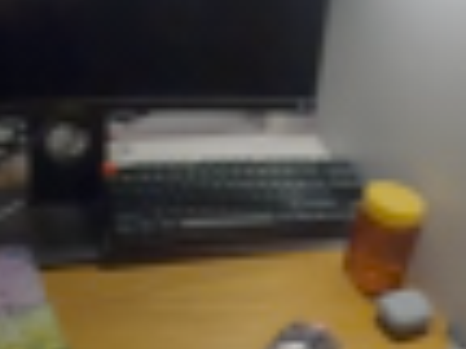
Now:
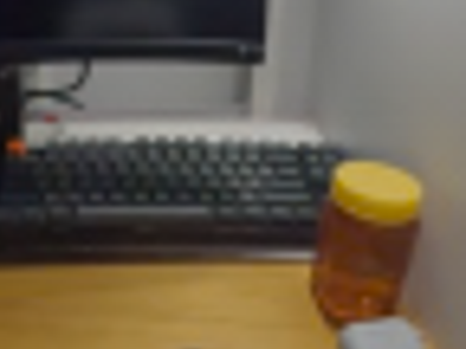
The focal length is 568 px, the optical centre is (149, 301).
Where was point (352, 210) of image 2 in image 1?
[378, 217]
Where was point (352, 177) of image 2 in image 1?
[378, 194]
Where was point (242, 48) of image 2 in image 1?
[300, 103]
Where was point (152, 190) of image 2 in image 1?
[228, 203]
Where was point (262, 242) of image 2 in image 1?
[305, 237]
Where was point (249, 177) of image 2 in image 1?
[291, 189]
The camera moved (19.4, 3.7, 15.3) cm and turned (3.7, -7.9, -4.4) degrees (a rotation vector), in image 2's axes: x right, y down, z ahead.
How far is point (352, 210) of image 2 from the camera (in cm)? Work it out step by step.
Match in image 1: (378, 217)
Lens distortion: too large to triangulate
Estimated depth ≈ 40.4 cm
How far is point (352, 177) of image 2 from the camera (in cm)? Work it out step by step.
Match in image 1: (378, 194)
Lens distortion: too large to triangulate
Estimated depth ≈ 41.2 cm
